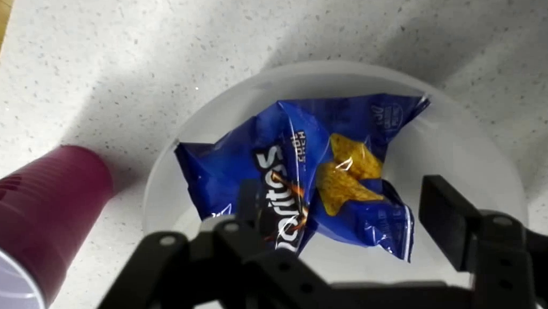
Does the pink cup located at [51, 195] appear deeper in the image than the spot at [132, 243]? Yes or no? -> No
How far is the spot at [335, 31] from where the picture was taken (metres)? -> Depth: 0.24 m.
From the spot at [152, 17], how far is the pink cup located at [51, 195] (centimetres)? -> I get 13 cm.
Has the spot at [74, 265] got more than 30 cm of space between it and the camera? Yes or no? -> Yes
